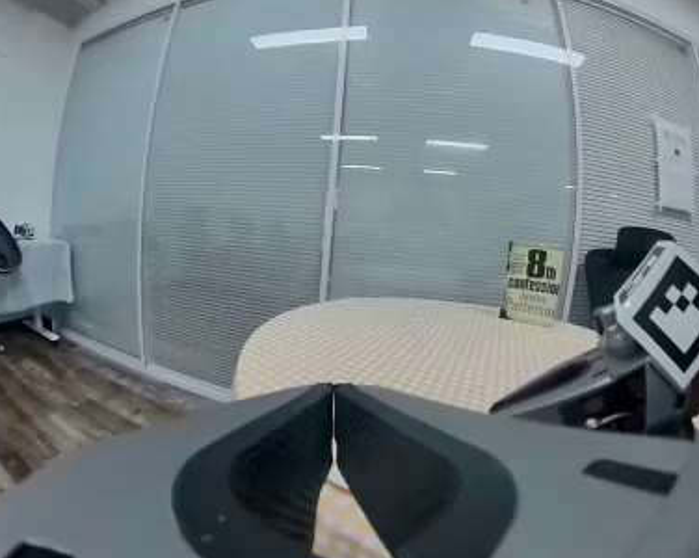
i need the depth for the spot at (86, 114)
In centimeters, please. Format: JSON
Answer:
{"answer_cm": 125.9}
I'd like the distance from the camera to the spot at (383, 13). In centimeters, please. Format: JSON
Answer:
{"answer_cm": 100.5}
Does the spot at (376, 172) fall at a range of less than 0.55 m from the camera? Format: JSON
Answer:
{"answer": false}
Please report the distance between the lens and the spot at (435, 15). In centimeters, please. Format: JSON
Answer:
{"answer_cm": 97.8}
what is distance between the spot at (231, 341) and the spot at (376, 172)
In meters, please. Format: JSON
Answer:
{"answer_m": 1.075}
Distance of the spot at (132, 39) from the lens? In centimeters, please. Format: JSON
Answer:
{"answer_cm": 114.7}
